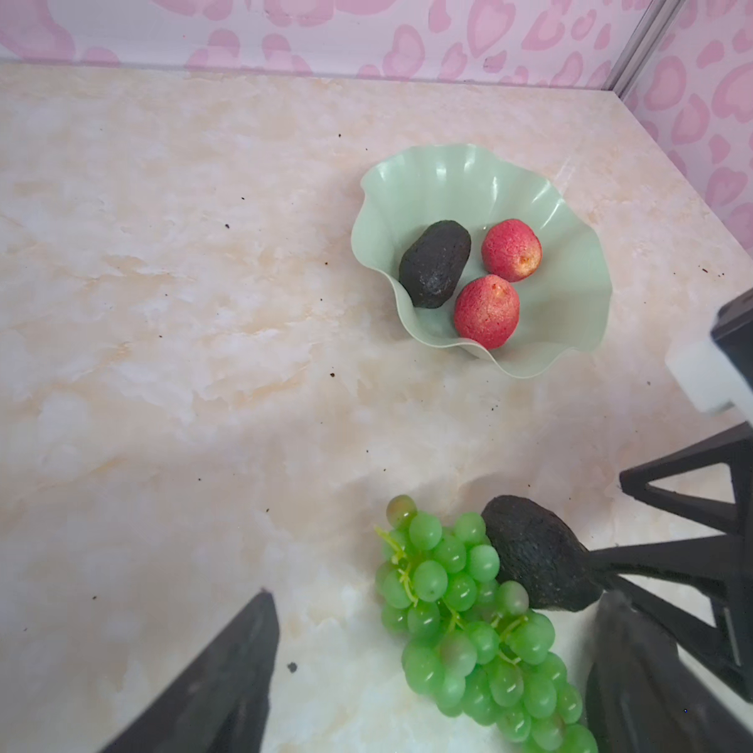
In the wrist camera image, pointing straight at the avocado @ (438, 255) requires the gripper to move up.
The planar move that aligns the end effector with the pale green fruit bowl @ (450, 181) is 2.0 centimeters right and 6.2 centimeters up.
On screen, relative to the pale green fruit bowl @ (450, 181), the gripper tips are lower.
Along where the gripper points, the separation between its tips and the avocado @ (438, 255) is 28.4 centimeters.
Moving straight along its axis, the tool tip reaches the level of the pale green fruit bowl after 36.7 centimeters.
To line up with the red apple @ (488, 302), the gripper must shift right.
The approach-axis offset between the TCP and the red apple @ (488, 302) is 26.2 centimeters.
